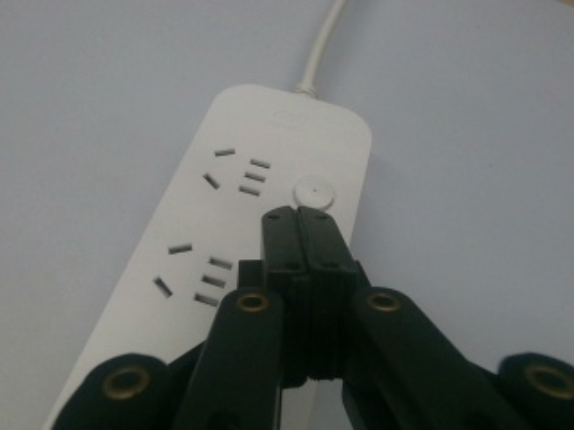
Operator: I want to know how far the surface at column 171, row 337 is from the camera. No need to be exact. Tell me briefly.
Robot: The distance between the lens and the surface at column 171, row 337 is 0.11 meters.
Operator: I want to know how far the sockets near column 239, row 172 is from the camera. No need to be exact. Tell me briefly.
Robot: The distance between the lens and the sockets near column 239, row 172 is 0.14 meters.
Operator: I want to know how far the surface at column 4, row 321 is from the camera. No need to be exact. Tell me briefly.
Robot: The distance between the lens and the surface at column 4, row 321 is 0.13 meters.
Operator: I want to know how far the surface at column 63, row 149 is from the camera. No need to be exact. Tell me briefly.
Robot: The distance between the lens and the surface at column 63, row 149 is 0.17 meters.
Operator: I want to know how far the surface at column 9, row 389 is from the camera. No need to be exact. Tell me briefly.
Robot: The distance between the lens and the surface at column 9, row 389 is 0.12 meters.
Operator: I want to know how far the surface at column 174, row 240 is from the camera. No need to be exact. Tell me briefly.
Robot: The distance between the lens and the surface at column 174, row 240 is 0.13 meters.
